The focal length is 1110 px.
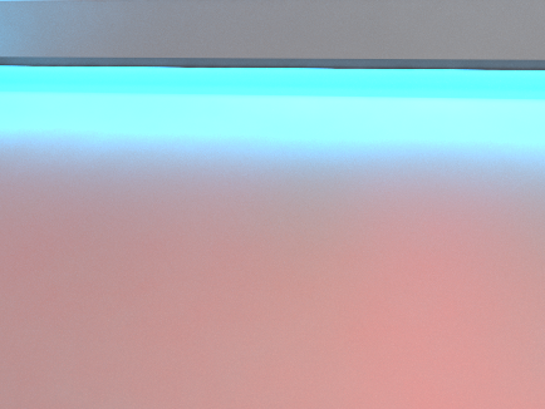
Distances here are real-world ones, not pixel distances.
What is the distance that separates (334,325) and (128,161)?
74 centimetres

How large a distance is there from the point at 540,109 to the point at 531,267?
26.0 inches

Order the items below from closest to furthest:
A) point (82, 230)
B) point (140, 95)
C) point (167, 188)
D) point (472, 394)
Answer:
point (472, 394) → point (82, 230) → point (167, 188) → point (140, 95)

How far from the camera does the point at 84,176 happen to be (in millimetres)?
2283

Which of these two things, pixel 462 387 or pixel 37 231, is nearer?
pixel 462 387

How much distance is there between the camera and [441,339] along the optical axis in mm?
1744

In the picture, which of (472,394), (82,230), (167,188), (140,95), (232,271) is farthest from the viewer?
(140,95)

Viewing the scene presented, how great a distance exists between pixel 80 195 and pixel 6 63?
32.8 inches

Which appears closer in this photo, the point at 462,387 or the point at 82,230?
the point at 462,387

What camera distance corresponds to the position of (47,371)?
5.56 feet

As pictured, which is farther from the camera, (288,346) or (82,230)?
(82,230)

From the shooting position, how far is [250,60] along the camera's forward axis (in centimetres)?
278

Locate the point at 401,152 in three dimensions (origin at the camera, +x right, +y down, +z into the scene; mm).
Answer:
(260, -108, 2323)

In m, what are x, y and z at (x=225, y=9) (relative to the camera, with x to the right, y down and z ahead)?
(-0.11, -0.44, 2.52)

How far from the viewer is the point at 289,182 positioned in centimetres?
222

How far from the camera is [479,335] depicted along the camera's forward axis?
5.75 feet

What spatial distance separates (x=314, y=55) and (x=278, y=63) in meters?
0.25

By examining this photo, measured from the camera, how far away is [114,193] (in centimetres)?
221

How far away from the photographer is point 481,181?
2.20 meters

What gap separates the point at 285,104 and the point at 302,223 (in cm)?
56

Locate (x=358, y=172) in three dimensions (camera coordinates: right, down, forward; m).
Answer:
(0.17, -0.06, 2.25)

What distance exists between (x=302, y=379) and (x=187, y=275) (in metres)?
0.35

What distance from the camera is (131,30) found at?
2.58m
